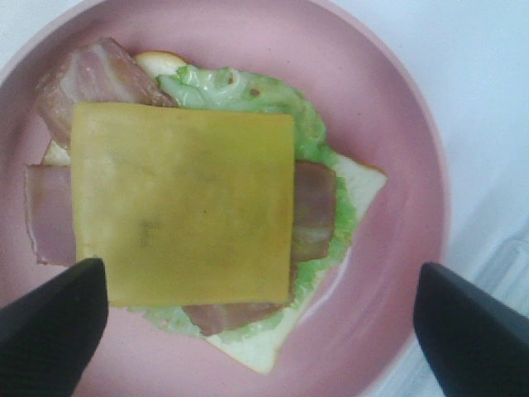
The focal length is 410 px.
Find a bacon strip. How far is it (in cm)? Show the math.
Pixel: (97, 72)
Opposite edges: (37, 111), (142, 70)
Apparent span = √((142 − 37)² + (111 − 70)²) = 113 px
Real span ≈ 4.2 cm
Distance = focal length × real span / apparent span = 410 × 4.2 / 113 = 15.2 cm
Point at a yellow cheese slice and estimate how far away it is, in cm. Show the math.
Pixel: (183, 192)
Opposite edges: (73, 204), (293, 204)
Apparent span = 293 − 73 = 220 px
Real span ≈ 8.4 cm
Distance = focal length × real span / apparent span = 410 × 8.4 / 220 = 15.7 cm
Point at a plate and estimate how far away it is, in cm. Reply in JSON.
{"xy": [309, 45], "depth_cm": 18.8}
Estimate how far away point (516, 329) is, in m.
0.085
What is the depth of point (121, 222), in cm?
15.5
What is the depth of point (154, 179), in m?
0.156
